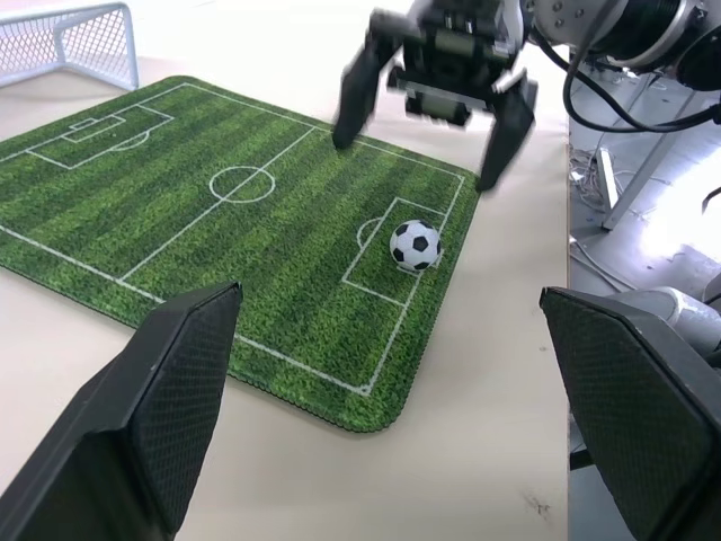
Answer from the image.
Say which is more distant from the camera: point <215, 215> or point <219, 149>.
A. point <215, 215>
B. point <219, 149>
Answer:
B
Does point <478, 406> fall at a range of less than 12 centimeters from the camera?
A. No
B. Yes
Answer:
A
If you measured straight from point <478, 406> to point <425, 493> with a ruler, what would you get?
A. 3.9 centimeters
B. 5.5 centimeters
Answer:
A
